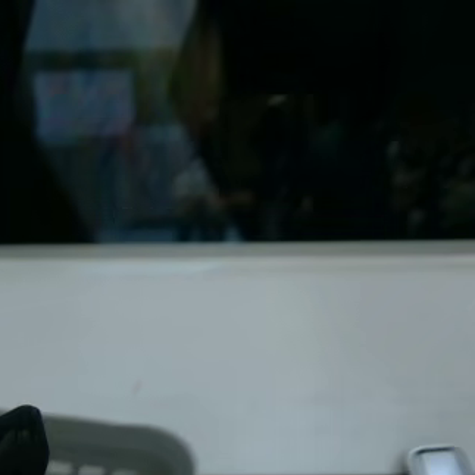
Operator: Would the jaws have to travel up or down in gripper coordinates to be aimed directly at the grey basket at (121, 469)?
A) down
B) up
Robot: A
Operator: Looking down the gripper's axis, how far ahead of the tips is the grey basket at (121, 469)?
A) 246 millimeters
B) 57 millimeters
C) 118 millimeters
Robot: A
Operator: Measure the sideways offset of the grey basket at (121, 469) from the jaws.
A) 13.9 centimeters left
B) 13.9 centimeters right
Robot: A
